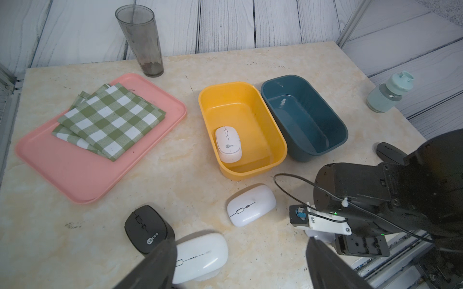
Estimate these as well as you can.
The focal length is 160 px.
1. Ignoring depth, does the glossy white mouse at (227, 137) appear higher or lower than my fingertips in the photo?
The glossy white mouse at (227, 137) is higher in the photo.
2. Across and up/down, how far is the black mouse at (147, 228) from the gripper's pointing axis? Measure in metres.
It's 0.156 metres left and 0.153 metres down.
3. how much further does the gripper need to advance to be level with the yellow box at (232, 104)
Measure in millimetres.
413 millimetres.
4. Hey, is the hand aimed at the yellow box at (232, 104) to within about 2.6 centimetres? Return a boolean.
True
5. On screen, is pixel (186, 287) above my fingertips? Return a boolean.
False.
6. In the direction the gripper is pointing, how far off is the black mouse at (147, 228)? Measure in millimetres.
About 134 millimetres, forward only.
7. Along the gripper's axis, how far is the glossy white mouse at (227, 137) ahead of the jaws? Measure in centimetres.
I'd say 29.4 centimetres.
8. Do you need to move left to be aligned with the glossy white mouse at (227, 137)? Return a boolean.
True
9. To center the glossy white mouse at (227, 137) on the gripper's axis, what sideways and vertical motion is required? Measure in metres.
It's 0.020 metres left and 0.059 metres down.
